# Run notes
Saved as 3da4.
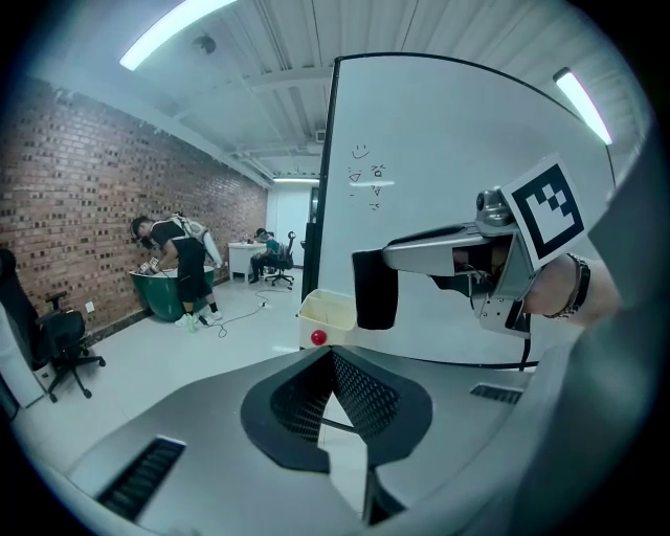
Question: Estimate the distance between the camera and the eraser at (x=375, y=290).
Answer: Estimated at 0.19 m.

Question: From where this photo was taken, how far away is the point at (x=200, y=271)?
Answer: Estimated at 1.47 m.

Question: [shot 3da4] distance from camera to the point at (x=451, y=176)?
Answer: The depth is 0.27 m.

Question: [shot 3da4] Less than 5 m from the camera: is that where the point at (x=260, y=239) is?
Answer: Yes.

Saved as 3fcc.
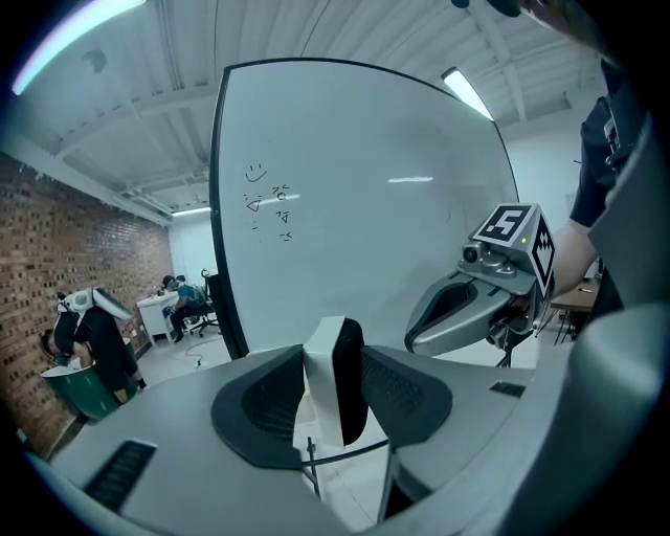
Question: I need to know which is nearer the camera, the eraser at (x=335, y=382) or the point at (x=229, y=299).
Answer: That would be the eraser at (x=335, y=382).

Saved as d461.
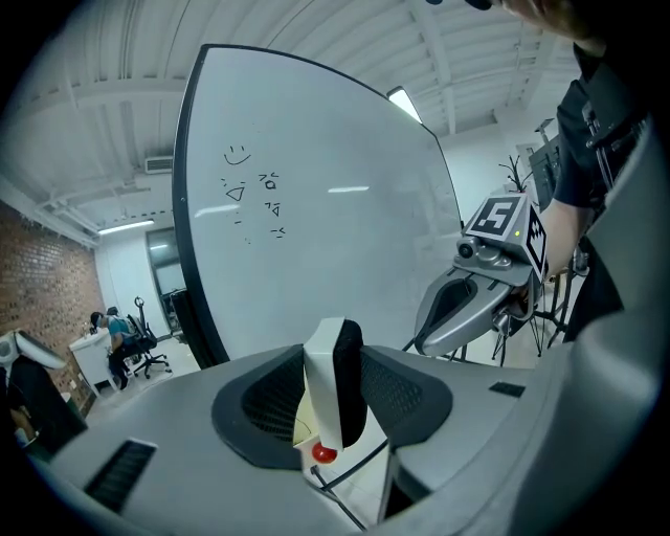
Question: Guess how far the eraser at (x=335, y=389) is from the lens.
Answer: The eraser at (x=335, y=389) sits about 0.09 m away.

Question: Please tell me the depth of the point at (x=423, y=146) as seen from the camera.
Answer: It's roughly 0.57 m from the lens.

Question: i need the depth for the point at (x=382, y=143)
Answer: 0.38 m from the camera.

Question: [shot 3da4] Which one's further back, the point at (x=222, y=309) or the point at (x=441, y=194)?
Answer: Probably the point at (x=222, y=309).

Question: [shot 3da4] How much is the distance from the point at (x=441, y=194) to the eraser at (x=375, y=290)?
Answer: About 0.28 m.

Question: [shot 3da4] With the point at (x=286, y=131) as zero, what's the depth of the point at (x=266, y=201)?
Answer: By about 1.87 m.

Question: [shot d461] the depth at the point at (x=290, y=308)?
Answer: I'd say 0.23 m.

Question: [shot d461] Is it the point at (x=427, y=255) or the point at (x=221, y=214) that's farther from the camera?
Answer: Probably the point at (x=427, y=255).

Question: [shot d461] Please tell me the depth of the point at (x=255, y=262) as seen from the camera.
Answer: Looks like 0.21 m.

